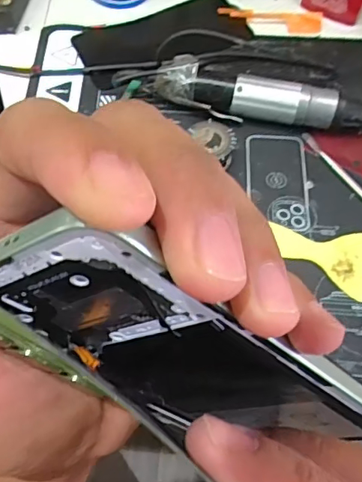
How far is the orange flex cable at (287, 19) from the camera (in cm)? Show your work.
Edge pixels: (218, 13), (322, 19)
True size ≈ 9.7 cm
Size in the image = √((322 − 218)² + (19 − 13)²) = 104 px
Focal length ≈ 530 px
Depth = focal length × true size / size in the image = 530 × 9.7 / 104 = 49.4 cm
